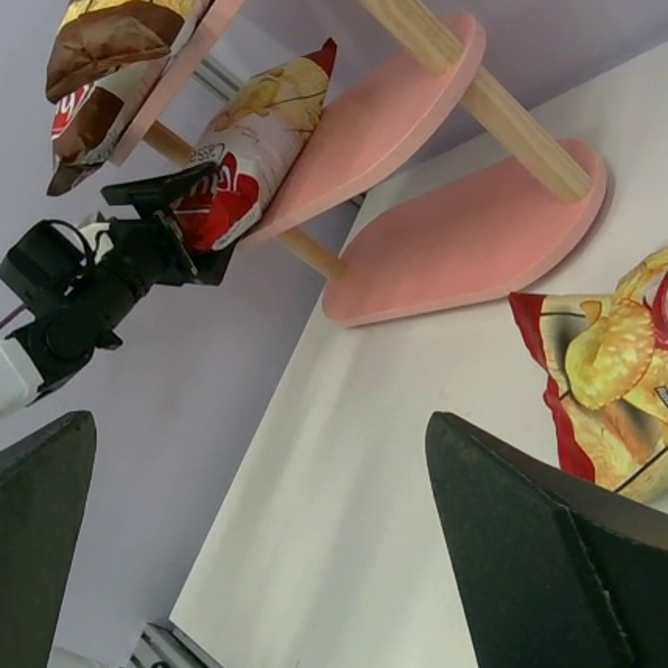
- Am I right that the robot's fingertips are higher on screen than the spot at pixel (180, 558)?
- Yes.
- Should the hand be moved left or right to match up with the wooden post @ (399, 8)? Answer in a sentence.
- The lateral correction needed for the wooden post @ (399, 8) is to the right.
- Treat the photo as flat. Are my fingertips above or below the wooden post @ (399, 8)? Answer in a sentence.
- In the photo, the fingertips are below the wooden post @ (399, 8).
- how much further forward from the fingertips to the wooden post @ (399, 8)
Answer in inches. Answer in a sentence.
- For the fingertips to be even with the wooden post @ (399, 8), the arm must advance 15.2in.
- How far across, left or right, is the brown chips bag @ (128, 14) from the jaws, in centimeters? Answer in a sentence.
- In the left-right direction, the brown chips bag @ (128, 14) is displaced from the claw by 9.0cm to the left.
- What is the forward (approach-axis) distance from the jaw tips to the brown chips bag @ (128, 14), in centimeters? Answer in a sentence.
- Projected onto the approach axis, the distance from the fingertips to the brown chips bag @ (128, 14) comes to 36.0cm.
